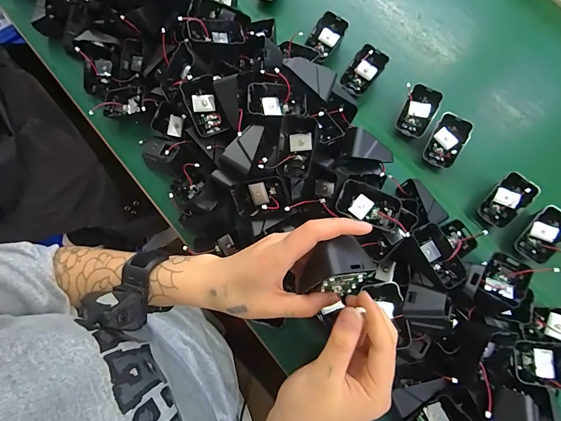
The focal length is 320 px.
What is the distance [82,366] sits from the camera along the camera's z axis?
0.751ft

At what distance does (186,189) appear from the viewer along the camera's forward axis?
0.440 meters

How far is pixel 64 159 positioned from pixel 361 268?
0.524m

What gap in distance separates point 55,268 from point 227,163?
0.214m

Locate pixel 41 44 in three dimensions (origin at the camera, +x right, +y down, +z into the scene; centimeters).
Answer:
(-38.7, -26.9, 52.2)

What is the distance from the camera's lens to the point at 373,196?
0.381 metres

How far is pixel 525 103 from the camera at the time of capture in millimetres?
634

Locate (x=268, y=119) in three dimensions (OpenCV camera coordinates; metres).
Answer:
(-0.015, -0.107, 0.382)

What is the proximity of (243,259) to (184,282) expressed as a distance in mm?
64

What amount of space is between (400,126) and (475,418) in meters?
0.362

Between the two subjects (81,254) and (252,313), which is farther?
(81,254)

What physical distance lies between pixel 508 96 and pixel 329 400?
2.270ft

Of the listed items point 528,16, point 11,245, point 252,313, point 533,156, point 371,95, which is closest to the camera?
point 252,313

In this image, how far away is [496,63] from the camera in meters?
0.631

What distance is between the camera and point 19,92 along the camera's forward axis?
0.583 m

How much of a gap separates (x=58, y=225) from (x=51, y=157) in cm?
11.4

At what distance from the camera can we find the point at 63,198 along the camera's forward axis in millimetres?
543

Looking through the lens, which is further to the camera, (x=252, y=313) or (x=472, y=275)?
(x=472, y=275)

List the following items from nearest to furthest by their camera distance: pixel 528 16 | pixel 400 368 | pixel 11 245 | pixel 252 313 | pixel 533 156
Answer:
1. pixel 252 313
2. pixel 11 245
3. pixel 400 368
4. pixel 528 16
5. pixel 533 156

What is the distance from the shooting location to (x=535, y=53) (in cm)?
59.6

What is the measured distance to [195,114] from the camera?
408 mm

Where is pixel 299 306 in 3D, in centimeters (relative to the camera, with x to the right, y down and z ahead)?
(1.6, 8.0, 27.1)

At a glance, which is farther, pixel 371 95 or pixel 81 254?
pixel 371 95
